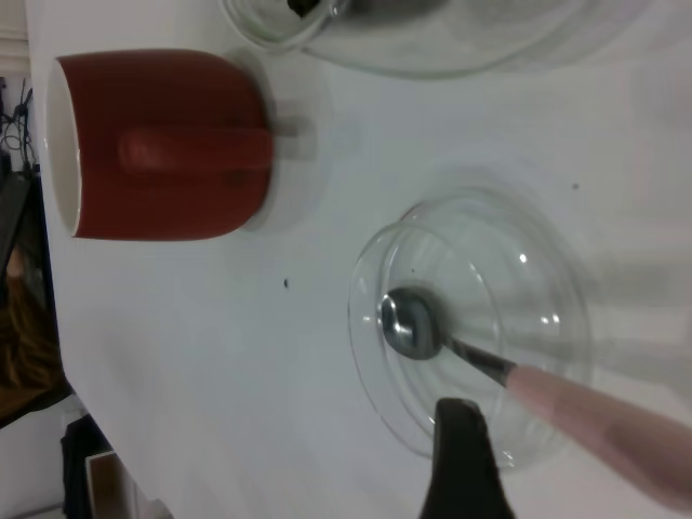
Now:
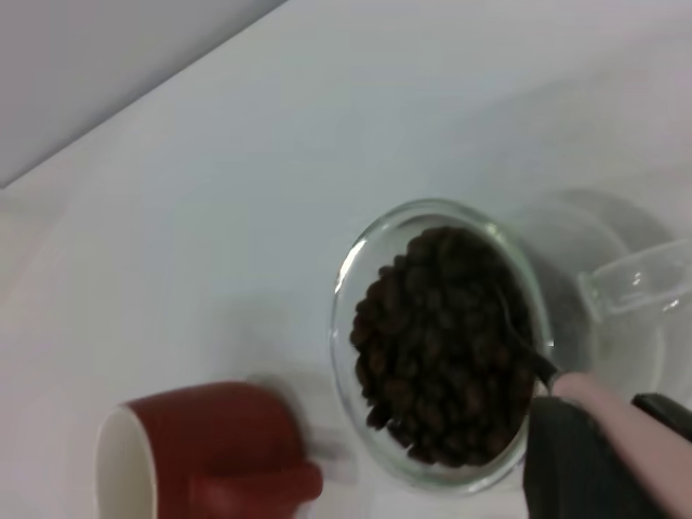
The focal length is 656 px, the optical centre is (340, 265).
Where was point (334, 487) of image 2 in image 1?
[295, 164]
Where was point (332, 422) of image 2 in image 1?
[292, 93]
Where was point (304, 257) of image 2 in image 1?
out of view
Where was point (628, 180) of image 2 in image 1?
out of view
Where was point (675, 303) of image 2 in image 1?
out of view
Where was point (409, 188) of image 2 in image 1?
out of view
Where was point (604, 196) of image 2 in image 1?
out of view
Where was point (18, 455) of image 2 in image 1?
hidden
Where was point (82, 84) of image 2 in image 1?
out of view
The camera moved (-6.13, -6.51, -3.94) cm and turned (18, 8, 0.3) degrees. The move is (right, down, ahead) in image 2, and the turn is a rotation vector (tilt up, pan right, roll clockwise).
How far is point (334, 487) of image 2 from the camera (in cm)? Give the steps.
Match in image 1: (295, 164)
Lens distortion: small
Without the rotation = (295, 164) rotated by (-18, -8, -0.3) degrees = (201, 373)
Disparity in x = 201 − 334 = -133 px
Pixels from centre = 201 − 340 = -139 px
Depth = (focal length × move right − pixels from centre × move ahead) ÷ disparity = (656 × (-6.13) − (-139) × (-3.94)) ÷ (-133) = (-4021.28 − 547.66) ÷ (-133) = -4568.94 ÷ (-133) = 34.4 cm
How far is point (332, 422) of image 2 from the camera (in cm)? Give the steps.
Match in image 1: (292, 93)
Lens distortion: small
Without the rotation = (292, 93) rotated by (-18, -8, -0.3) degrees = (200, 302)
Disparity in x = 200 − 332 = -132 px
Pixels from centre = 200 − 340 = -140 px
Depth = (focal length × move right − pixels from centre × move ahead) ÷ disparity = (656 × (-6.13) − (-140) × (-3.94)) ÷ (-132) = (-4021.28 − 551.6) ÷ (-132) = -4572.88 ÷ (-132) = 34.6 cm
